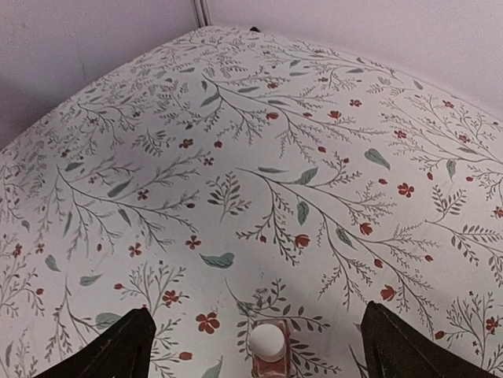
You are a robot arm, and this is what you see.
Current distance from fingertips to the white cap, in centimetres?
1.7cm.

